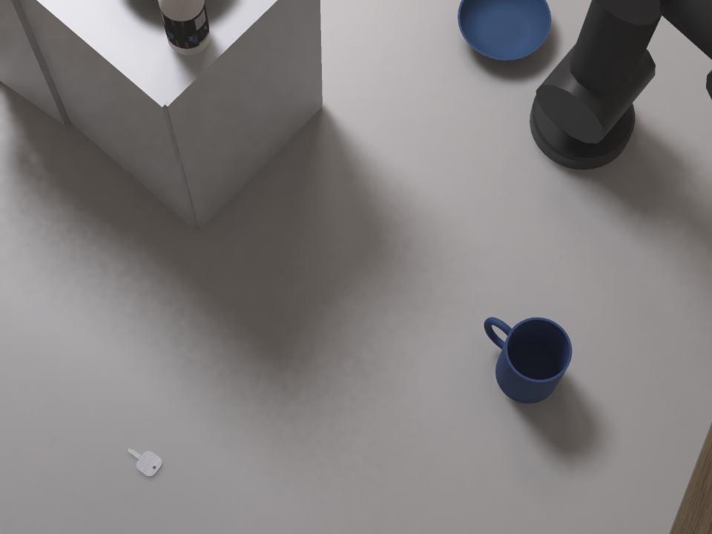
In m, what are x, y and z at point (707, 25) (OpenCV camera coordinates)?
(0.368, -0.253, 1.517)

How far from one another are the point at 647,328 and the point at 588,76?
346 millimetres

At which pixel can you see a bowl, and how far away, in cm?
(504,27), 200.9 cm

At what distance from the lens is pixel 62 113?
1925 mm

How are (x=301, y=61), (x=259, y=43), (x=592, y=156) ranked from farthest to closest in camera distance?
(x=592, y=156) → (x=301, y=61) → (x=259, y=43)

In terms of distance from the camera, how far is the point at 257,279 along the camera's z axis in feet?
6.202

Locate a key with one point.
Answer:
(147, 462)

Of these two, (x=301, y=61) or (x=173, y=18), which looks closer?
(x=173, y=18)

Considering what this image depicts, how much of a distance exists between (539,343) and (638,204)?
0.800ft

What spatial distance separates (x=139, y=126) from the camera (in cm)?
169.3

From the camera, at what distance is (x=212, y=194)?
73.13 inches

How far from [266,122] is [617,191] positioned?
481mm

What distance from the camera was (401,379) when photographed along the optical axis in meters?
1.849

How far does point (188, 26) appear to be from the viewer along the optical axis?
1.510 metres

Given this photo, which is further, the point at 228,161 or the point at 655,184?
the point at 655,184

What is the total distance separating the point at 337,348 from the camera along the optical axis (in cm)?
186.2

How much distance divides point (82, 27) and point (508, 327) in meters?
0.621

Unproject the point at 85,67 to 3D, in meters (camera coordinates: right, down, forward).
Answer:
(-0.310, -0.229, 1.660)

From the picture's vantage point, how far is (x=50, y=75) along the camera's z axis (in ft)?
5.995
